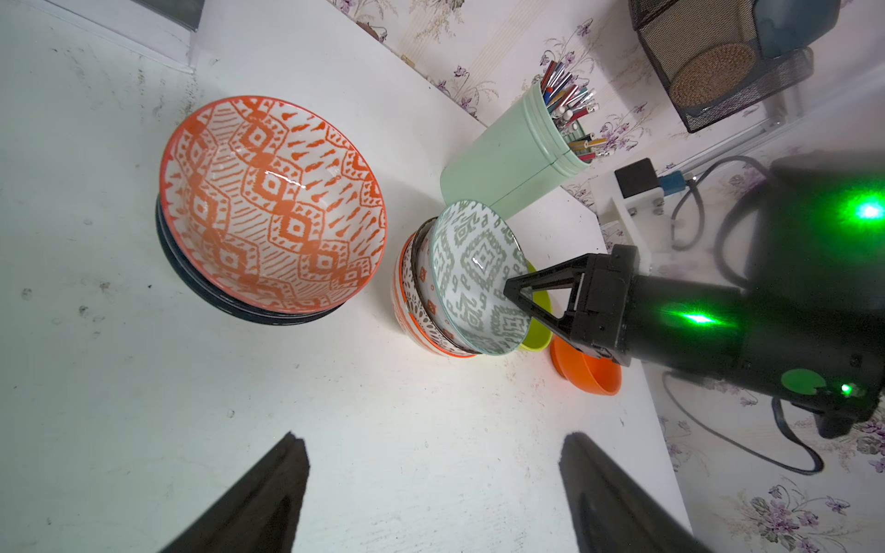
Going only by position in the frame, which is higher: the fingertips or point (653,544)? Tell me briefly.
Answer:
In the frame, the fingertips appear higher than point (653,544).
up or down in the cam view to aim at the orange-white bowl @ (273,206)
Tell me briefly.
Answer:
Up, in its own frame.
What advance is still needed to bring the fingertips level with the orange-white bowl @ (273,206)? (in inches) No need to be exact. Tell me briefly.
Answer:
6in more.
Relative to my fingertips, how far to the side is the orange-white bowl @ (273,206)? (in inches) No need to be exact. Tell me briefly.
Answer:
For the orange-white bowl @ (273,206): 4in to the left.
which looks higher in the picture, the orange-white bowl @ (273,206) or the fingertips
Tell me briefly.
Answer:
In the picture, the orange-white bowl @ (273,206) appears higher than the fingertips.
